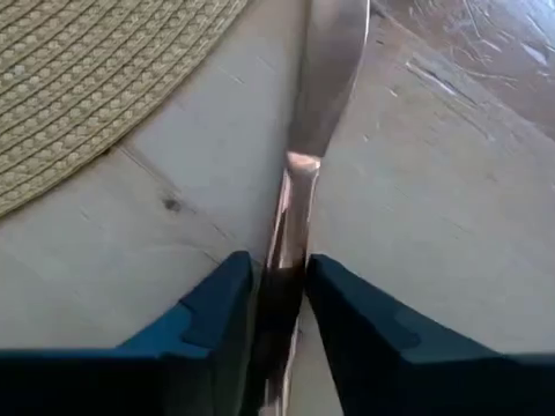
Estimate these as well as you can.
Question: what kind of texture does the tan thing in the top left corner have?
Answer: woven, with curved ridges

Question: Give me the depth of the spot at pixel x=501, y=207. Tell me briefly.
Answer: The spot at pixel x=501, y=207 sits 118 millimetres from the camera.

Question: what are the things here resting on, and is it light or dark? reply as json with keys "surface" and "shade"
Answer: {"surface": "table", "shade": "light"}

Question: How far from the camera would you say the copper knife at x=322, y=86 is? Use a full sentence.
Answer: The copper knife at x=322, y=86 appears at a camera distance of 110 millimetres.

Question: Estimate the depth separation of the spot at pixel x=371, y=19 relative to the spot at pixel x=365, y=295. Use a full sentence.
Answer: Taking the spot at pixel x=365, y=295 as the reference, the spot at pixel x=371, y=19 is farther away by 35 millimetres.

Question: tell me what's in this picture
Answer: a shiny copper-coloured knife lies between dark gripper fingers on a pale tabletop, with part of a round woven placemat at the top left.

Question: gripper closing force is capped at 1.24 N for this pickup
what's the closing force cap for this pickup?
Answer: the closing force is capped at 1.24 N.

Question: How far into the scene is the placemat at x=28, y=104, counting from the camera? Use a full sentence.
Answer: The z-distance from the camera to the placemat at x=28, y=104 is 95 millimetres.

